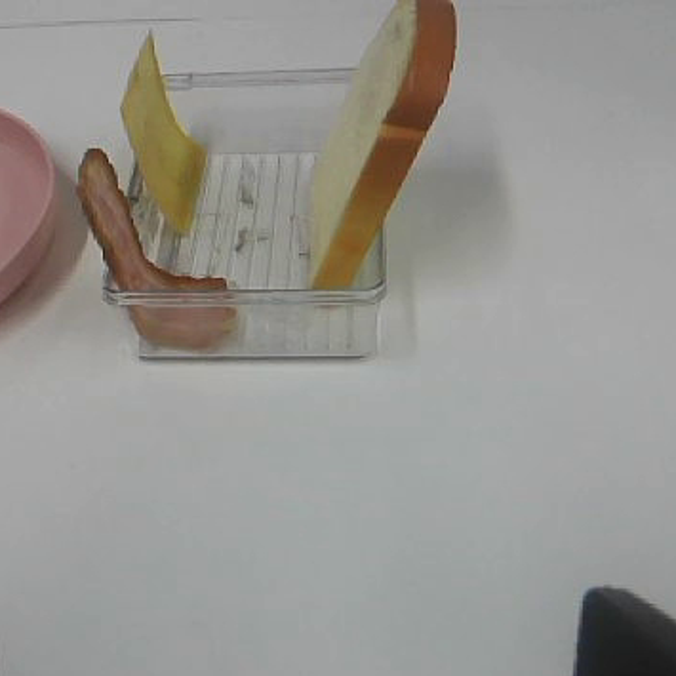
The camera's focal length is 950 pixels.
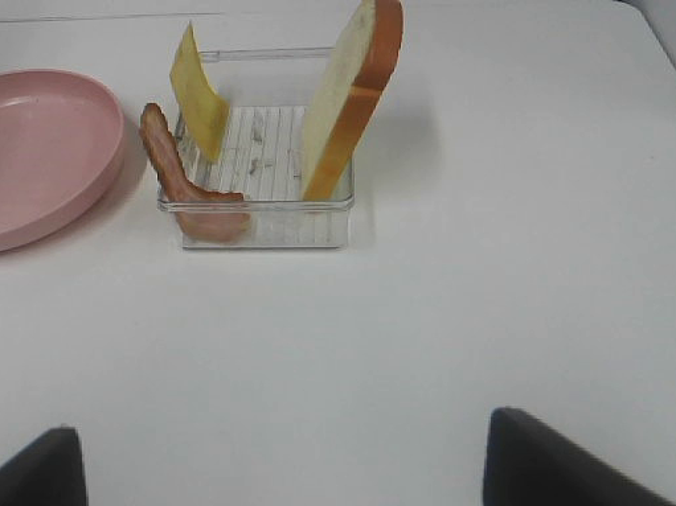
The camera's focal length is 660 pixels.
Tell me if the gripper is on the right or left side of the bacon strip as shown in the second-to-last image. right
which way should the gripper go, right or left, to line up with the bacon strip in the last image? left
